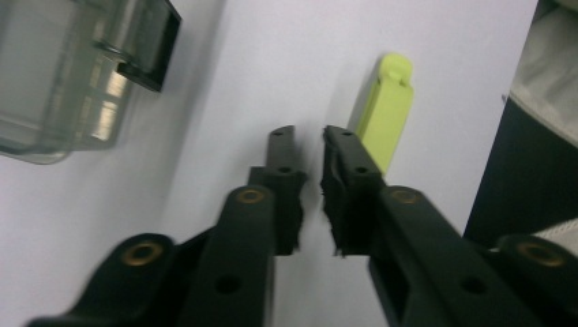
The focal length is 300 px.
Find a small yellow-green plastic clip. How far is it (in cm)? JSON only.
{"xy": [379, 127], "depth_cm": 10.9}
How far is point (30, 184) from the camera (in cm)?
10.4
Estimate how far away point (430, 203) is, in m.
0.071
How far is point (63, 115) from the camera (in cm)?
6.9
